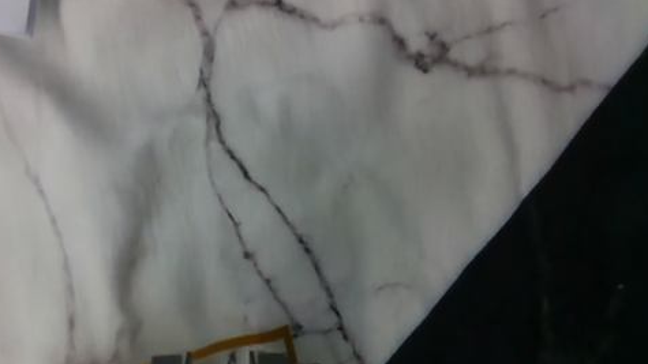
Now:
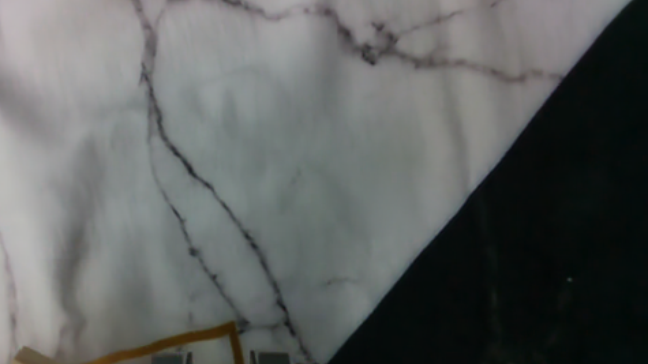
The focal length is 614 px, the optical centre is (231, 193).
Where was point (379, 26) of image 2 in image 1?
[432, 35]
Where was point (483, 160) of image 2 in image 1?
[534, 166]
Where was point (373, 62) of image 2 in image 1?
[425, 70]
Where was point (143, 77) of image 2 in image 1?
[201, 82]
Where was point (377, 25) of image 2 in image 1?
[430, 34]
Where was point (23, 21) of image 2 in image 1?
[89, 28]
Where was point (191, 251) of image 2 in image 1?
[245, 255]
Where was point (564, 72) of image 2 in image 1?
[612, 83]
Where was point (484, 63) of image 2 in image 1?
[535, 72]
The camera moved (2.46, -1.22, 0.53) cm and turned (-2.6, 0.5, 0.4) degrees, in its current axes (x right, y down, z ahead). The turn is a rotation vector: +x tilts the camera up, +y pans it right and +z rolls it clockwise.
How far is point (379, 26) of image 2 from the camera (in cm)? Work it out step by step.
Same point in image 1: (432, 35)
Lens distortion: small
Corrected for the turn = (432, 35) rotated by (2.6, -0.5, -0.4) degrees = (427, 4)
Shift in x = 427 - 379 = 48 px
Pixels from centre = 427 - 231 = 196 px
Depth = (focal length · move right - pixels from centre · move ahead) / shift = (614 · 2.46 - 196 · 0.53) / 48 = (1510.44 - 103.88) / 48 = 1406.56 / 48 = 29.3 cm
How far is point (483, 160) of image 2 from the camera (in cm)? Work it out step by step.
Same point in image 1: (534, 166)
Lens distortion: small
Corrected for the turn = (534, 166) rotated by (2.6, -0.5, -0.4) degrees = (528, 136)
Shift in x = 528 - 483 = 45 px
Pixels from centre = 528 - 231 = 297 px
Depth = (focal length · move right - pixels from centre · move ahead) / shift = (614 · 2.46 - 297 · 0.53) / 45 = (1510.44 - 157.41) / 45 = 1353.03 / 45 = 30.1 cm
